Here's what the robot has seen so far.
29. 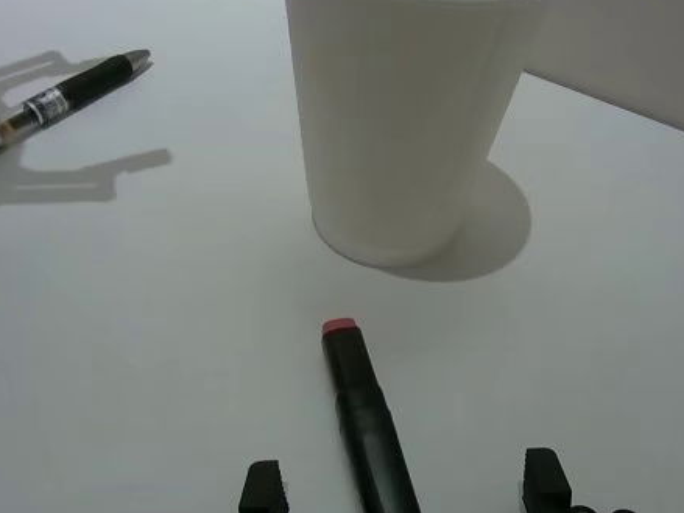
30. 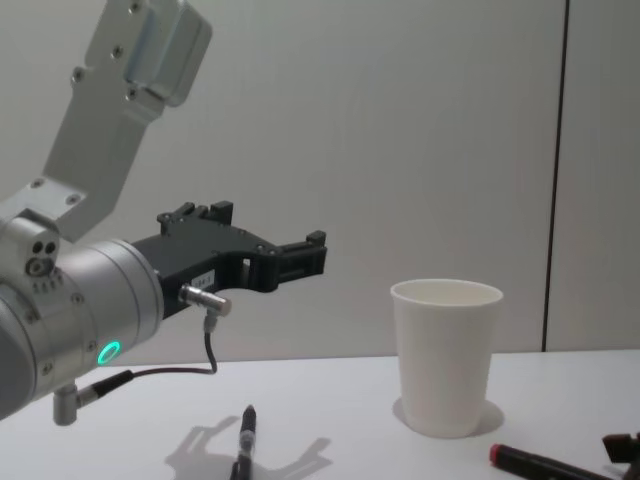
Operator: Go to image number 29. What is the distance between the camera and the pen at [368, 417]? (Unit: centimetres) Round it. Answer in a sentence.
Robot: The z-distance from the camera to the pen at [368, 417] is 19 cm.
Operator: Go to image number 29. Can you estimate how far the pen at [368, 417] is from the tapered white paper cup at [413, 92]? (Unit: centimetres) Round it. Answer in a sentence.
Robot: The distance separating the tapered white paper cup at [413, 92] and the pen at [368, 417] is roughly 10 cm.
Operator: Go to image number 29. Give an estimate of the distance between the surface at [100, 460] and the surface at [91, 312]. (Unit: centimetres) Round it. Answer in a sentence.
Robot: The straight-line distance between the surface at [100, 460] and the surface at [91, 312] is 6 cm.
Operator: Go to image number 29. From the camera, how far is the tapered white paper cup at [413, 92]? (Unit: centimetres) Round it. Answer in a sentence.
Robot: From the lens, the tapered white paper cup at [413, 92] is about 19 cm away.
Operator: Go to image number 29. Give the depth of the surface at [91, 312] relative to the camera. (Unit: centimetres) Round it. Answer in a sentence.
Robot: As far as I can tell, the surface at [91, 312] is 23 cm from the camera.
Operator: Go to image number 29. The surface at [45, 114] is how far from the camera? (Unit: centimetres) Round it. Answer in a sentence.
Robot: The surface at [45, 114] is at a depth of 30 cm.
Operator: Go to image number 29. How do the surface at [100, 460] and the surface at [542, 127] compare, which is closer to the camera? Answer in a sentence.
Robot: Weighing the surface at [100, 460] against the surface at [542, 127] for camera distance, the nearer is the surface at [100, 460].
